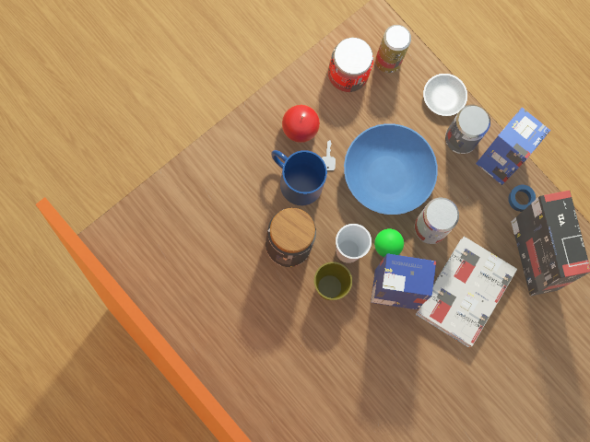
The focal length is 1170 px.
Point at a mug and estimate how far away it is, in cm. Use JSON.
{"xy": [301, 176], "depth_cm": 229.6}
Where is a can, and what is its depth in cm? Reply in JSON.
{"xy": [436, 220], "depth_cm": 217.1}
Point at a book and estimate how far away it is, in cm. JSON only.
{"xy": [466, 292], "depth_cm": 224.0}
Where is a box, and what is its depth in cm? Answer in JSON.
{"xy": [403, 282], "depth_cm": 208.9}
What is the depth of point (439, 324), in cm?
222.3
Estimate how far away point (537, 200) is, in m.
2.110
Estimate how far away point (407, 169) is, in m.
2.311
